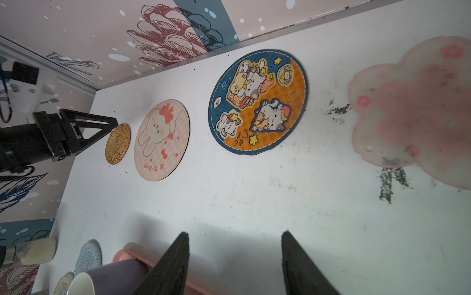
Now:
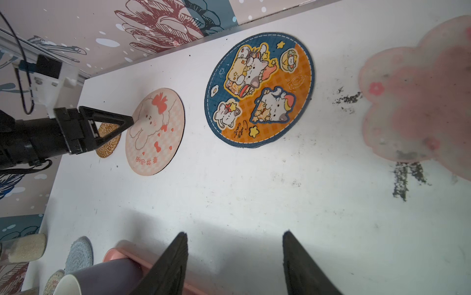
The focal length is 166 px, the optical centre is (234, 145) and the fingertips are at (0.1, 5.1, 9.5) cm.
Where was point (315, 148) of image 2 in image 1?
[309, 155]
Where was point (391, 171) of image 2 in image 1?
[377, 176]
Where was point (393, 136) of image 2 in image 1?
[379, 144]
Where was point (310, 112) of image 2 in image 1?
[304, 122]
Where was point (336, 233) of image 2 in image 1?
[329, 234]
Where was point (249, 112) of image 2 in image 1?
[249, 121]
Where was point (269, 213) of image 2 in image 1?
[267, 215]
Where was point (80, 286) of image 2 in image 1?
[93, 283]
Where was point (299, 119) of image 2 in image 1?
[295, 128]
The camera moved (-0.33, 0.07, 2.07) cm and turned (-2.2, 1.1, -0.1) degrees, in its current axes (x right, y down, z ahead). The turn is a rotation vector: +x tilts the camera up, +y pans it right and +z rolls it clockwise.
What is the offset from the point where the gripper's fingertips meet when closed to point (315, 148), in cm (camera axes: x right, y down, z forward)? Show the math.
In image 1: (309, 155)
Lens distortion: small
With the camera's turn undone = (309, 155) rotated by (2.2, -1.1, 0.1) degrees = (305, 149)
Parallax in x = 305 - 315 = -10 px
Pixels from centre = 305 - 234 = 71 px
Depth = (focal length * move right - pixels from centre * move ahead) / parallax = (166 * (-0.33) - 71 * 2.07) / (-10) = (-54.78 - 146.97) / (-10) = -201.75 / (-10) = 20.2 cm
Right of the camera = (x - centre x) * depth / focal length = (315 - 234) * 20.2 / 166 = 9.9 cm
Down from the camera = (y - centre y) * depth / focal length = (148 - 145) * 20.2 / 166 = 0.4 cm
From the fingertips = (right, down, depth) - fingertips = (9.9, 0.4, 20.2) - (0.1, 5.1, 9.5) = (9.8, -4.7, 10.7) cm
Is that point where the fingertips would close? no
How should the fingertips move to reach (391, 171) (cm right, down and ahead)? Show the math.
In image 1: (377, 176)
Lens distortion: small
With the camera's turn undone = (377, 176) rotated by (2.2, -1.1, 0.1) degrees = (371, 169)
Parallax in x = 371 - 391 = -20 px
Pixels from centre = 371 - 234 = 137 px
Depth = (focal length * move right - pixels from centre * move ahead) / parallax = (166 * (-0.33) - 137 * 2.07) / (-20) = (-54.78 - 283.59) / (-20) = -338.37 / (-20) = 16.9 cm
Right of the camera ≈ 16.1 cm
Down from the camera ≈ 2.4 cm
From the fingertips = (right, down, depth) - fingertips = (16.1, 2.4, 16.9) - (0.1, 5.1, 9.5) = (16.0, -2.7, 7.4) cm
Is that point where the fingertips would close? no
